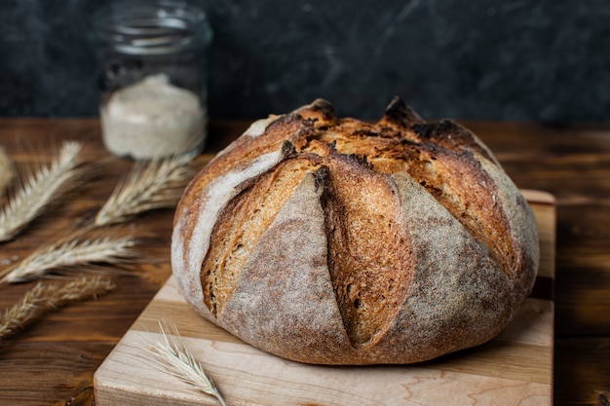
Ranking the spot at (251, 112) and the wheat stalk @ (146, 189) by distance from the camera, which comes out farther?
the spot at (251, 112)
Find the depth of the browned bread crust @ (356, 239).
about 63 cm
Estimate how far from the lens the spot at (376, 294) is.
about 62 cm
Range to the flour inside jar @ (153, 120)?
about 91 cm
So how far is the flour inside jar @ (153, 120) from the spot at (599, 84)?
about 43 cm
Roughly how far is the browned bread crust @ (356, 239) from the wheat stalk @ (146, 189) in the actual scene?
about 25 cm
